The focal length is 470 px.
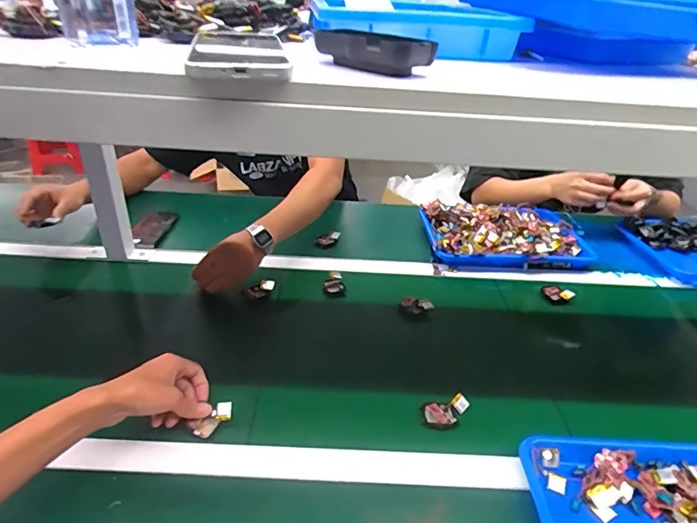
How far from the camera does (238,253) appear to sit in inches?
30.92

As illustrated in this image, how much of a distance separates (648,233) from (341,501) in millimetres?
917

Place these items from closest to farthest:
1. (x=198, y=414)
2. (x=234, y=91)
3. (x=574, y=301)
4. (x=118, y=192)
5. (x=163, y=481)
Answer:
(x=234, y=91) < (x=163, y=481) < (x=198, y=414) < (x=574, y=301) < (x=118, y=192)

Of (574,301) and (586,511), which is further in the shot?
(574,301)

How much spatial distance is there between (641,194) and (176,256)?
968mm

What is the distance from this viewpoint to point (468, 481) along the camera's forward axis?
530mm

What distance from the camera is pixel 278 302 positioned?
0.812 m

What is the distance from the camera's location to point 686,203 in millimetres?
1272

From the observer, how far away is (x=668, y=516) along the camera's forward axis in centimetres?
48.9

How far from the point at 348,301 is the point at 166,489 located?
415mm

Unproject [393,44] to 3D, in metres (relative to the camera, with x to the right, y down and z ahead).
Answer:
(0.035, -0.167, 0.360)

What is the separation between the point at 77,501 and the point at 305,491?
9.39 inches

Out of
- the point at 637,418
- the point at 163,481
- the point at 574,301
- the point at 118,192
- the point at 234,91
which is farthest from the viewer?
the point at 118,192

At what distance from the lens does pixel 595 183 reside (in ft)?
3.254

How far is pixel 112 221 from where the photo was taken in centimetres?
107.1

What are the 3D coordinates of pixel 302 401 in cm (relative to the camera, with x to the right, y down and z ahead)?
(-6.2, 18.8, 62.6)

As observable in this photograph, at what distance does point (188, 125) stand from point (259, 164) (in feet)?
2.700

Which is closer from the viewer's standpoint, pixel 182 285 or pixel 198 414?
pixel 198 414

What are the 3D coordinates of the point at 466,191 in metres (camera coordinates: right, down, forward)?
(0.322, -0.190, 1.273)

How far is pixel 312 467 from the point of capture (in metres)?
0.534

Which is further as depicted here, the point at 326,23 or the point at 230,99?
the point at 326,23

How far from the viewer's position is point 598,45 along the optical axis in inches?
21.05

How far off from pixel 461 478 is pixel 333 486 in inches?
5.79
